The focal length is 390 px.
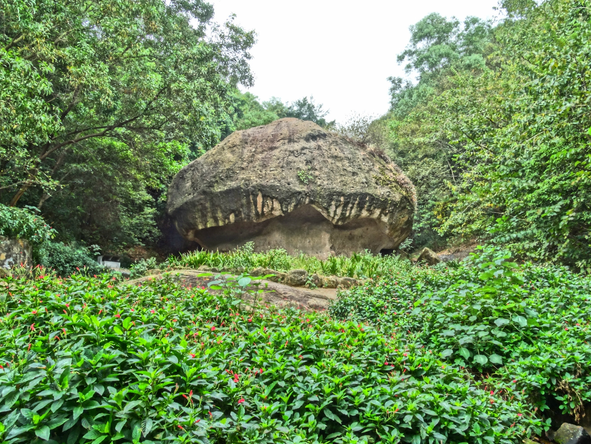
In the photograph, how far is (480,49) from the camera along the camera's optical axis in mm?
27421

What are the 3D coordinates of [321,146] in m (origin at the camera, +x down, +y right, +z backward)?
(-2.43, 0.83, -12.44)

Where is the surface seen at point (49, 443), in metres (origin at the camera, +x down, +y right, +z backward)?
(1.06, -1.18, -1.86)

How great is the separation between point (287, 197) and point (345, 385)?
9009 mm

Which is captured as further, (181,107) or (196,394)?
(181,107)

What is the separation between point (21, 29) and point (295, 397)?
30.7 ft

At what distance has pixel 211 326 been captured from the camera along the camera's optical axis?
3384mm

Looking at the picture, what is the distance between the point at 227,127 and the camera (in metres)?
21.8

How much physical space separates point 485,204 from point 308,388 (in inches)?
330

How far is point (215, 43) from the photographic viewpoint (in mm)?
19132

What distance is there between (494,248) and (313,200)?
6806mm

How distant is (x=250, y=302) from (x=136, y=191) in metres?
10.5

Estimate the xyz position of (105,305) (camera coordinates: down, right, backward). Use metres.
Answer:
(0.72, -1.65, -3.34)

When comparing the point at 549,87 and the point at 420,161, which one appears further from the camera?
the point at 420,161

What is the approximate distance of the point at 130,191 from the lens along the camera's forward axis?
13048mm

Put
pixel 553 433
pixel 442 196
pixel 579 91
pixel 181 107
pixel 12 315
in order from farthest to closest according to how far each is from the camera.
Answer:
1. pixel 442 196
2. pixel 181 107
3. pixel 579 91
4. pixel 553 433
5. pixel 12 315

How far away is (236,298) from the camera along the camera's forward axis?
462cm

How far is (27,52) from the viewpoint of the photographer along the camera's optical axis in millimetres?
8579

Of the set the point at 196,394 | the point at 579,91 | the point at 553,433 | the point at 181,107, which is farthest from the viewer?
the point at 181,107

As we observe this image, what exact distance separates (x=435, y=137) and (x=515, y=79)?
3.38m

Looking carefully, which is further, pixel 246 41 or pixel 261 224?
pixel 246 41

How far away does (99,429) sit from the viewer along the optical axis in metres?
1.90

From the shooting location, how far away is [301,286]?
8082 millimetres
